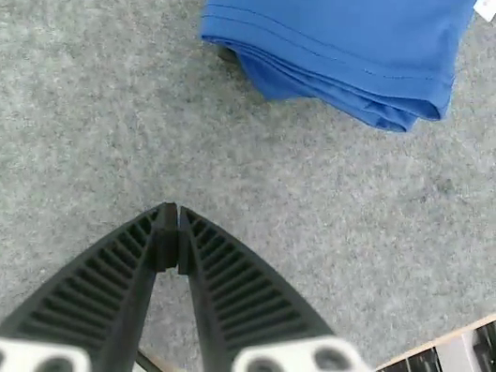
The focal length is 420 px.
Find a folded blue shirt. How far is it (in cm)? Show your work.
Location: (346, 7)
Endpoints: (201, 27), (466, 27)
Size in the image = 466 - 201 = 265 px
True size ~ 14.8 cm
Distance from the camera = focal length * true size / size in the image = 420 * 14.8 / 265 = 23.5 cm
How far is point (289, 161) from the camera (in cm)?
29.0
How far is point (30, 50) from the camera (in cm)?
26.2
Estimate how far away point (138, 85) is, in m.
0.273
